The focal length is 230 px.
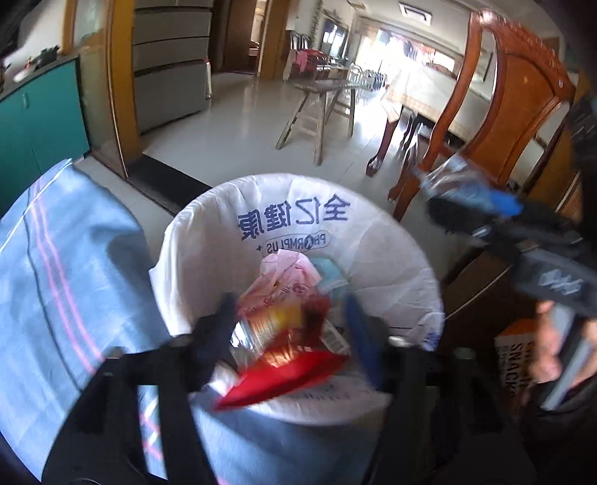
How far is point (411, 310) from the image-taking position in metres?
0.216

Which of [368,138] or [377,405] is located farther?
[368,138]

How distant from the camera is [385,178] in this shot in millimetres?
1350

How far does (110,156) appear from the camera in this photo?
97.4cm

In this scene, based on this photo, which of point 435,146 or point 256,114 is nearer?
point 435,146

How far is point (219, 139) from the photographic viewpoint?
1.371m

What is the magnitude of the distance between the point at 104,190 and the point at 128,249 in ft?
0.304

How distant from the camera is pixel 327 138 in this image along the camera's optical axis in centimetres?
162.5

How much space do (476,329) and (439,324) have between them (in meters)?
0.548

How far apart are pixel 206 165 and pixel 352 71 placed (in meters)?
5.452

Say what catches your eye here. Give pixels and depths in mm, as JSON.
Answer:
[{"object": "red wrapper", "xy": [283, 377], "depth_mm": 84}]

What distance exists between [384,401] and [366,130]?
7.561 ft

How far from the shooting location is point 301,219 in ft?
1.075

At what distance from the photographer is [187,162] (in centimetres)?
114.3

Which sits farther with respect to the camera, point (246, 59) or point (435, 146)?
point (246, 59)

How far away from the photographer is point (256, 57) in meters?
3.712

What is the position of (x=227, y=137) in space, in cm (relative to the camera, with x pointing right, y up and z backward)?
(-41.3, 68.7, -139.7)

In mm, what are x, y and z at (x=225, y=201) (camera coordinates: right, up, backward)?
(-74, 45, -258)
